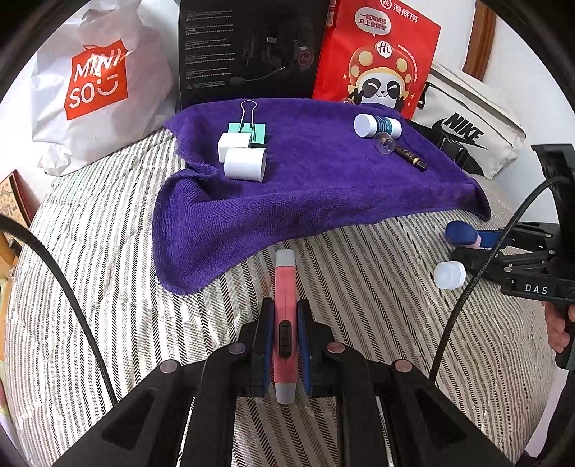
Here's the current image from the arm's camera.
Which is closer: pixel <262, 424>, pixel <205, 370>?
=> pixel <205, 370>
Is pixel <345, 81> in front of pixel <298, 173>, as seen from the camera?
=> No
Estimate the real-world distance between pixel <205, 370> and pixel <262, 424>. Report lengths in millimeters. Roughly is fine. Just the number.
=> 56
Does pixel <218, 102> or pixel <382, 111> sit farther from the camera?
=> pixel <382, 111>
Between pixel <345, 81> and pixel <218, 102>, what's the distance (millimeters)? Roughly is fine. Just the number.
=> 200
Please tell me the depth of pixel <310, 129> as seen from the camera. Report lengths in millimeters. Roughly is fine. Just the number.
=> 262
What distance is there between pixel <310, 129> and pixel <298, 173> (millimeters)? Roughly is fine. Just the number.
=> 111
